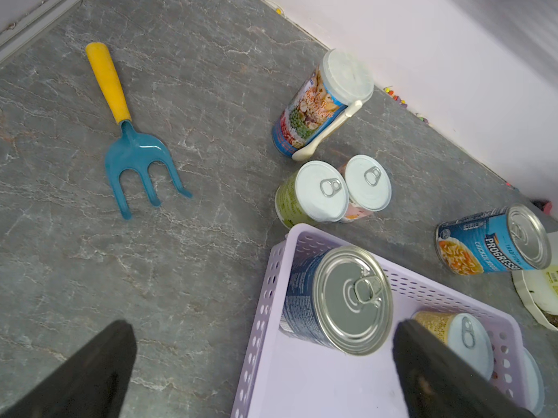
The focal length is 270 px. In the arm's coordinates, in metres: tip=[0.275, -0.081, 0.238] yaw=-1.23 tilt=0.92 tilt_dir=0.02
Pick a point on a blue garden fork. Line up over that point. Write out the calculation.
Blue garden fork: at (138, 148)
Spot straight below the gripper: (176, 311)
Error right in the image ~ -0.061 m
Error up in the image ~ 0.165 m
Image right, in the arm's axes = (cos(yaw), sin(yaw)) = (cos(-1.23), sin(-1.23)) = (0.334, -0.942)
Image up, in the arm's axes = (-sin(yaw), cos(yaw)) = (0.942, 0.334)
Move = error right * image right + error up * image up = -0.061 * (0.334, -0.942) + 0.165 * (0.942, 0.334) = (0.135, 0.113) m
Goal = tip + move = (0.275, -0.081) + (0.135, 0.113) = (0.410, 0.032) m
Distance to move = sqrt(0.135**2 + 0.113**2) = 0.176 m
Lined up to begin with (within 0.02 m)? 0.176 >= 0.02, so no
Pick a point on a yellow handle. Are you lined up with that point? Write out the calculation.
Yellow handle: at (100, 60)
Spot straight below the gripper: (176, 311)
Error right in the image ~ -0.119 m
Error up in the image ~ 0.261 m
Image right, in the arm's axes = (cos(yaw), sin(yaw)) = (cos(-1.23), sin(-1.23)) = (0.334, -0.942)
Image up, in the arm's axes = (-sin(yaw), cos(yaw)) = (0.942, 0.334)
Move = error right * image right + error up * image up = -0.119 * (0.334, -0.942) + 0.261 * (0.942, 0.334) = (0.206, 0.199) m
Goal = tip + move = (0.275, -0.081) + (0.206, 0.199) = (0.481, 0.118) m
Distance to move = sqrt(0.206**2 + 0.199**2) = 0.286 m
Lined up (within 0.02 m)? 0.286 >= 0.02, so no
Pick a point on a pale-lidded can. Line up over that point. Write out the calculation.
Pale-lidded can: at (311, 197)
Spot straight below the gripper: (176, 311)
Error right in the image ~ 0.135 m
Error up in the image ~ 0.115 m
Image right, in the arm's axes = (cos(yaw), sin(yaw)) = (cos(-1.23), sin(-1.23)) = (0.334, -0.942)
Image up, in the arm's axes = (-sin(yaw), cos(yaw)) = (0.942, 0.334)
Move = error right * image right + error up * image up = 0.135 * (0.334, -0.942) + 0.115 * (0.942, 0.334) = (0.153, -0.089) m
Goal = tip + move = (0.275, -0.081) + (0.153, -0.089) = (0.428, -0.170) m
Distance to move = sqrt(0.153**2 + (-0.089)**2) = 0.177 m
Lined up to begin with (within 0.02 m)? 0.177 >= 0.02, so no
